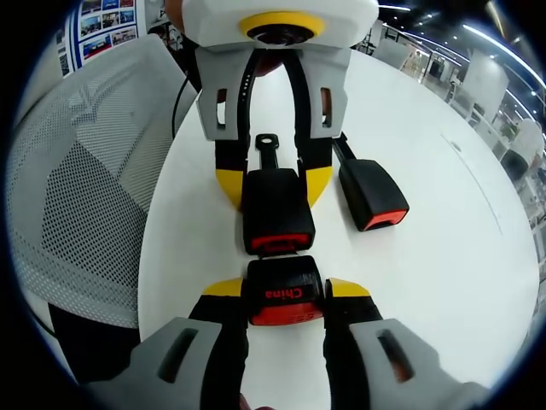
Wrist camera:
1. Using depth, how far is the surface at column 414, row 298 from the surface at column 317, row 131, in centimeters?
17.2 cm.
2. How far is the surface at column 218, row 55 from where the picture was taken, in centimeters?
7.2 cm.
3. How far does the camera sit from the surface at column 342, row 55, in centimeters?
7.8 cm.
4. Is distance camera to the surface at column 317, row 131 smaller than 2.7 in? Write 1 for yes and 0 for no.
0
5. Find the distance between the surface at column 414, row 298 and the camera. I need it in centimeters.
11.6 cm.
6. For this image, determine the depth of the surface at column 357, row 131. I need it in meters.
0.246 m.
